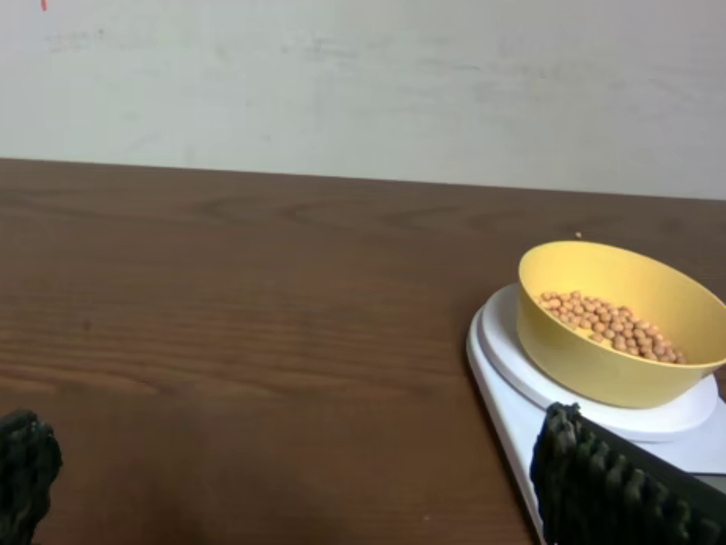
Input: What is the current distance between the fingertips and the pale yellow bowl at column 599, row 270 in centimeters?
Output: Roughly 32.6 centimetres
Input: Quick check: fingertips to the white scale at column 690, row 429, along the approach axis, how far in centimeters?
Output: Roughly 14.2 centimetres
Input: Looking at the image, is the white scale at column 690, row 429 situated on the gripper's left or right?
Output: Right
